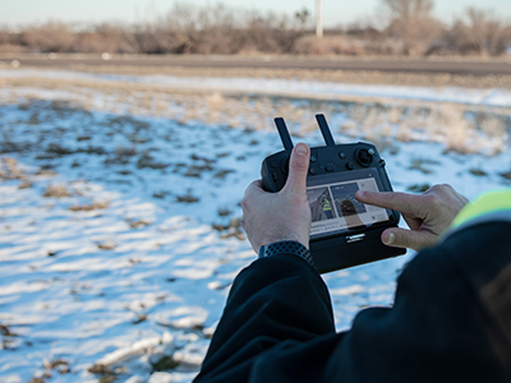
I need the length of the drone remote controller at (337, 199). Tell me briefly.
Around 200 mm long.
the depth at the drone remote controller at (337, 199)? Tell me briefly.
The depth is 669 mm.
